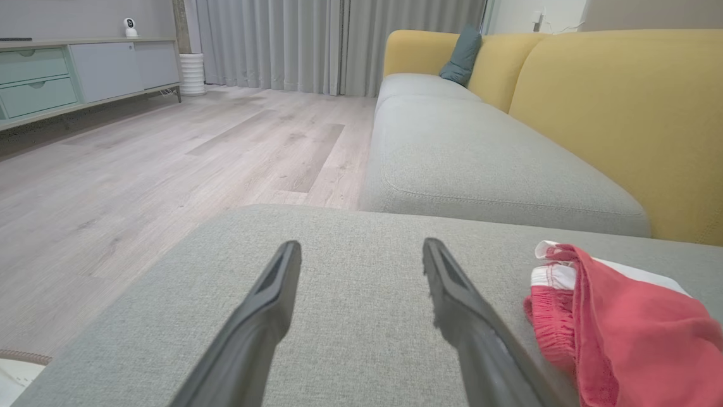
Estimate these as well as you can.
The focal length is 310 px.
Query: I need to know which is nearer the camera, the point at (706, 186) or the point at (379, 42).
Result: The point at (706, 186) is closer to the camera.
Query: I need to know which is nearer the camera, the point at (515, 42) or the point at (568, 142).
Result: The point at (568, 142) is closer to the camera.
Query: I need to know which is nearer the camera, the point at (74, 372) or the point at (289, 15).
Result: The point at (74, 372) is closer to the camera.
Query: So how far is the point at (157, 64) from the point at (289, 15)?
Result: That's roughly 1.56 meters.
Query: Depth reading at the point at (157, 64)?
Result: Close to 2.38 meters.
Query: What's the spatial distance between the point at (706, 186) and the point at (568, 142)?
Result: Roughly 0.46 meters in a straight line.
